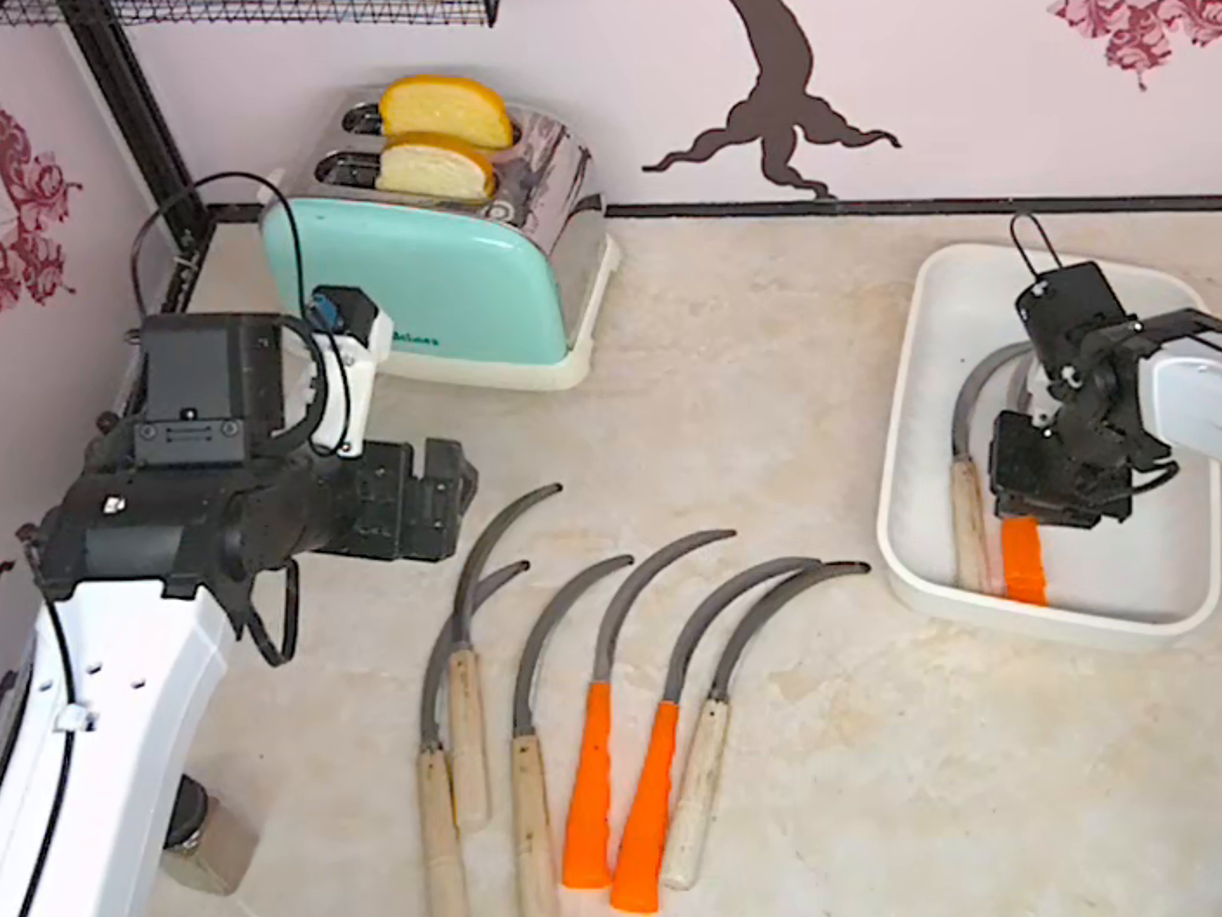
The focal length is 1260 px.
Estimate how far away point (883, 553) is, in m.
0.92
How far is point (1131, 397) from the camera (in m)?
0.74
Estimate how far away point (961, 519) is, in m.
0.99
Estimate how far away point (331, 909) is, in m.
0.83
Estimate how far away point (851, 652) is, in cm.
95.1
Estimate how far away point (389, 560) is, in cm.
68.5
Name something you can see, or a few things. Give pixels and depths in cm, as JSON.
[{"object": "wooden handle sickle", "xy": [448, 872], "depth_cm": 83.1}, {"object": "pale bread slice", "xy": [430, 167], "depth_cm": 99.7}, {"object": "yellow bread slice", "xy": [493, 125], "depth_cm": 103.4}]
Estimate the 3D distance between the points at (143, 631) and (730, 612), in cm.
54.7
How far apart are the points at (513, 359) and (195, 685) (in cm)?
59.4
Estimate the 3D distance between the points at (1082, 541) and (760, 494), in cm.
25.9
